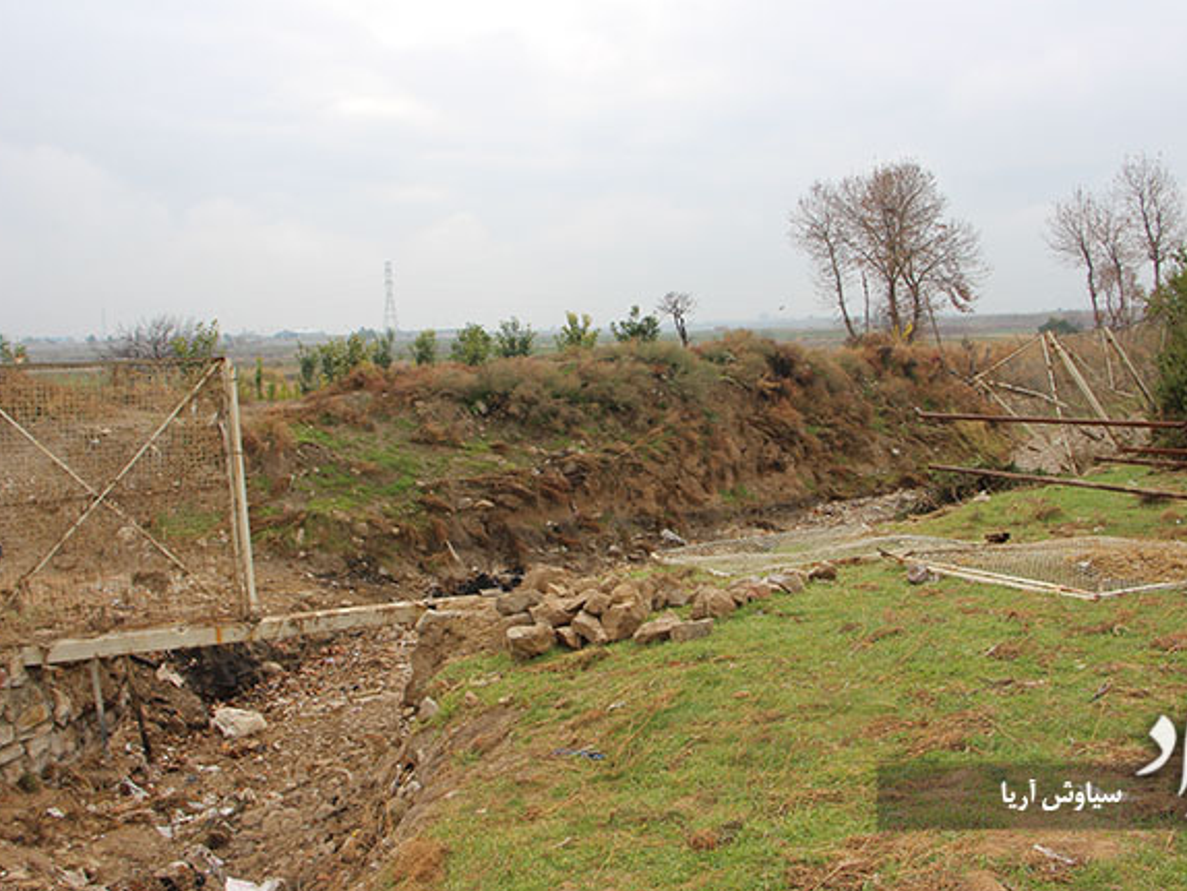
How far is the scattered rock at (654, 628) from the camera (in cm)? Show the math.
Opposite edges: (632, 639), (682, 623)
True span ~ 38.3 cm
Apparent span = sqrt((682 - 632)**2 + (639 - 623)**2) = 52 px
Focal length ~ 960 px
Distance from the camera = focal length * true span / apparent span = 960 * 38.3 / 52 = 707.1 cm
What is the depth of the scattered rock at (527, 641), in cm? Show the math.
Opposite edges: (505, 641), (556, 641)
True span ~ 39.0 cm
Apparent span = 556 - 505 = 51 px
Distance from the camera = focal length * true span / apparent span = 960 * 39.0 / 51 = 734.1 cm
